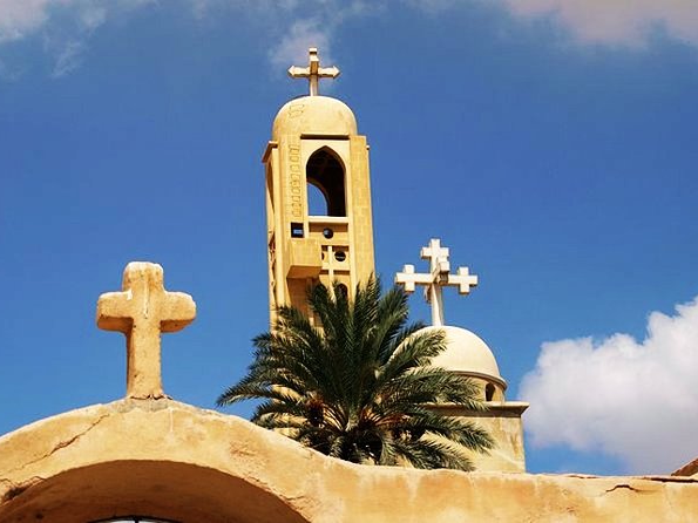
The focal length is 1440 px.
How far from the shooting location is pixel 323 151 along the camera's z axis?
32.7 metres

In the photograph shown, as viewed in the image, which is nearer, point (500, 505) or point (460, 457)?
point (500, 505)

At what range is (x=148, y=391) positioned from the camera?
6.61 metres

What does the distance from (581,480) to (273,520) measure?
59.0 inches

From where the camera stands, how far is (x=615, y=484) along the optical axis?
7.00 m

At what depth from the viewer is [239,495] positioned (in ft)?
22.5

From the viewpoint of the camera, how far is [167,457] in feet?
21.2

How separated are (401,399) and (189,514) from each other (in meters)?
12.8

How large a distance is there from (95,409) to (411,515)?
5.02 feet

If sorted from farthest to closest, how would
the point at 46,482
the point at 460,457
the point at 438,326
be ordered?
1. the point at 438,326
2. the point at 460,457
3. the point at 46,482

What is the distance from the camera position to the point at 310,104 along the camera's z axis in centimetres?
3296

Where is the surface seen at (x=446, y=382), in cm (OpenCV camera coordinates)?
(140, 175, 2071)

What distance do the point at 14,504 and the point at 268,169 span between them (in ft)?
88.5

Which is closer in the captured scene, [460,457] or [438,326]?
[460,457]

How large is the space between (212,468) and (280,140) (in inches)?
1023

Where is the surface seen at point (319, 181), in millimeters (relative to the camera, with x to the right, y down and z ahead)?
(-696, -1906, 34153)

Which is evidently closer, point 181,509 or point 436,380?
point 181,509

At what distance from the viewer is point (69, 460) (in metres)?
6.31

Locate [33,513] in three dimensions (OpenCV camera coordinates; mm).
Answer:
(-1558, 1242, 7101)

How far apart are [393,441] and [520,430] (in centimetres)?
673

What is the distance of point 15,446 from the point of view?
6.24m

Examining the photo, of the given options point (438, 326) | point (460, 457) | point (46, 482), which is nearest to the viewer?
point (46, 482)

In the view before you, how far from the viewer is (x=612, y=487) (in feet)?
22.9
